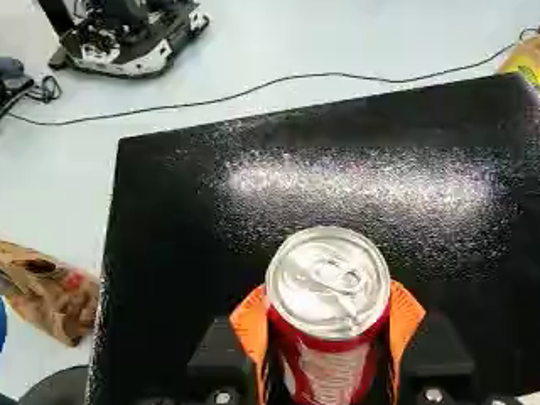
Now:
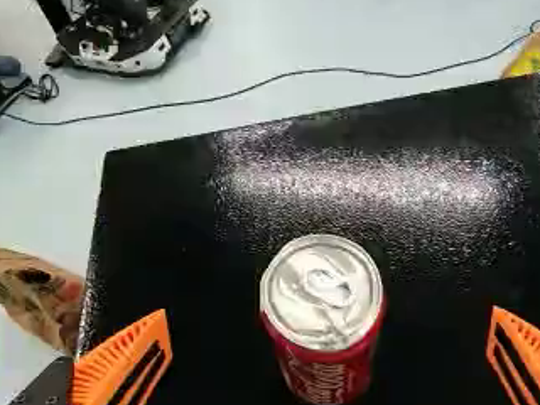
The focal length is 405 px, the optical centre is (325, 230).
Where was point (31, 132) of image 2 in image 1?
[33, 131]
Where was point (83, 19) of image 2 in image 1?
[86, 23]
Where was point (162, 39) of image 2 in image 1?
[163, 43]
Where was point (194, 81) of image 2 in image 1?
[195, 84]
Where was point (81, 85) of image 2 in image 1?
[83, 86]
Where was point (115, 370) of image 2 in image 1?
moved
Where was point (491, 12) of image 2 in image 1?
[483, 21]
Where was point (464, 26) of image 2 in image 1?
[456, 33]
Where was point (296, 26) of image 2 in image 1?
[293, 32]
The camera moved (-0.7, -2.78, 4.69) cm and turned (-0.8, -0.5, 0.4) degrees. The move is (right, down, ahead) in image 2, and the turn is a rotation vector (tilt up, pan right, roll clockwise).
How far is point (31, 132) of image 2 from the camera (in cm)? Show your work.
In image 1: (33, 131)
Lens distortion: small
Corrected for the turn = (33, 131) rotated by (0.8, 0.5, -0.4) degrees = (37, 128)
Disparity in x = 37 - 31 = 6 px, too small to triangulate
Estimated depth ~ 168.0 cm
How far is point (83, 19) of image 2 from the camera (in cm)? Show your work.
In image 1: (86, 23)
Lens distortion: small
Corrected for the turn = (86, 23) rotated by (0.8, 0.5, -0.4) degrees = (88, 19)
Disparity in x = 88 - 83 = 5 px, too small to triangulate
Estimated depth ~ 188.2 cm
